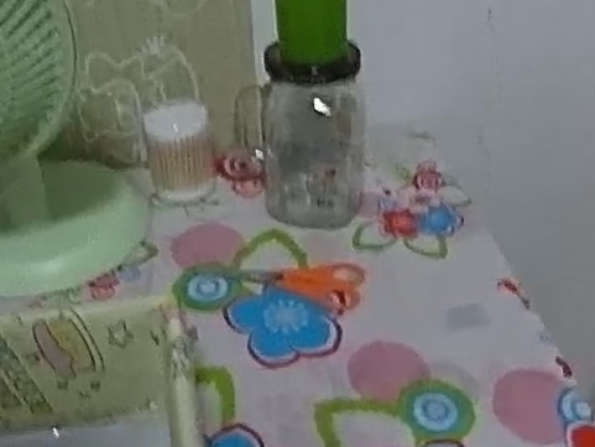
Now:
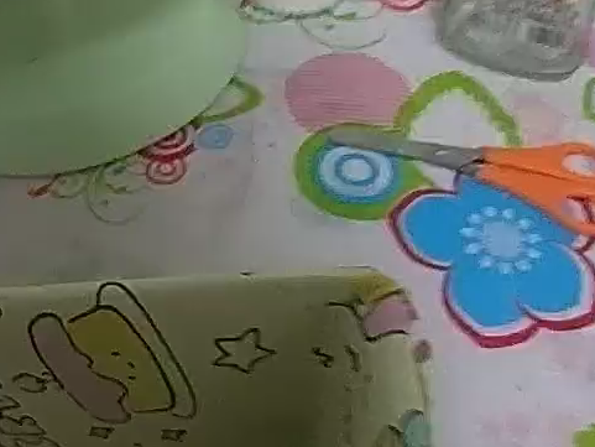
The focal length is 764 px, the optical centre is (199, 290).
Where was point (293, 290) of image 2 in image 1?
[139, 309]
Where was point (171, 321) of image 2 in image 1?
[90, 322]
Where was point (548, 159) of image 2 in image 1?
[322, 272]
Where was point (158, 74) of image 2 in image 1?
[98, 240]
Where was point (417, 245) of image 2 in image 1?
[236, 322]
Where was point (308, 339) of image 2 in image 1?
[146, 327]
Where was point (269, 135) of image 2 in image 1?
[160, 272]
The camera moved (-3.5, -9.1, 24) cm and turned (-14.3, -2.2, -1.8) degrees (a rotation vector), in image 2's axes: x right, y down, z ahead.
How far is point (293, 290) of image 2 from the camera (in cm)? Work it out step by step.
Match in image 1: (139, 309)
Lens distortion: small
Without the rotation = (139, 309) rotated by (14.3, 2.2, 1.8) degrees = (170, 114)
Parallax in y = 114 - 290 = -176 px
Pixels from centre = 114 - 290 = -176 px
Depth = (focal length · move down - pixels from centre · move ahead) / parallax = (764 · (-9.1) - (-176) · 24) / (-176) = (-6952.4 - (-4224)) / (-176) = -2728.4 / (-176) = 15.5 cm
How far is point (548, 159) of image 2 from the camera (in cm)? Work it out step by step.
Match in image 1: (322, 272)
Lens distortion: too large to triangulate
Estimated depth ≈ 30.1 cm
